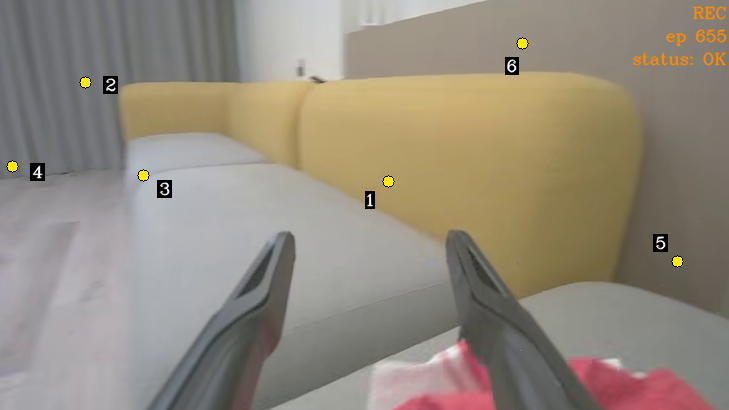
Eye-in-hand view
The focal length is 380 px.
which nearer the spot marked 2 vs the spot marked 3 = spot marked 3
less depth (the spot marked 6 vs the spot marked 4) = spot marked 6
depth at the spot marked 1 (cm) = 100.3
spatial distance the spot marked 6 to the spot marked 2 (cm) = 313.9
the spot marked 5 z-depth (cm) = 73.1
